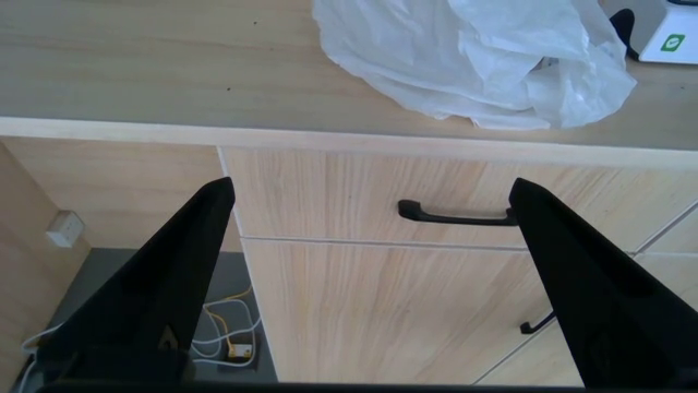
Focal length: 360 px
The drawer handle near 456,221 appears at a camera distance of 0.356 meters.
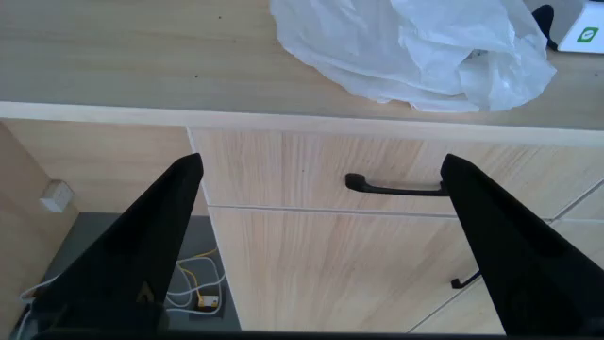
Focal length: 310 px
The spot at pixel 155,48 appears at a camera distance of 0.342 meters.
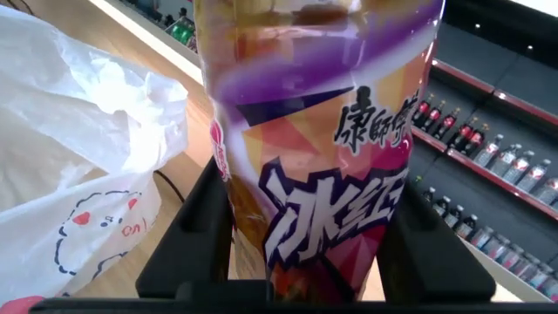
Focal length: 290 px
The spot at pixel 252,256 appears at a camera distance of 0.089 meters.
